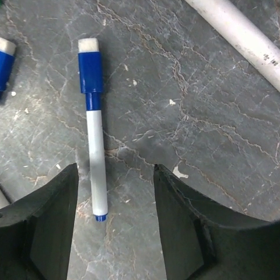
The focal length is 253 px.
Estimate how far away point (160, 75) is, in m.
0.157
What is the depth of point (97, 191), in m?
0.159
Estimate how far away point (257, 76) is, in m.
0.155
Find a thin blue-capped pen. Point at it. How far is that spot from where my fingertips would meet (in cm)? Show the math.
Where the fingertips would meet: pixel (116, 169), depth: about 15.0 cm
Thin blue-capped pen: pixel (94, 153), depth: about 15.5 cm
Forward = object depth - fingertip depth = 15.5 - 15.0 = 0.5 cm
Right of the fingertips: about -1.3 cm
Down from the fingertips: about -0.9 cm
Total distance = sqrt(forward^2 + right^2 + down^2) = sqrt(0.5^2 + (-1.3)^2 + (-0.9)^2) = 1.7 cm
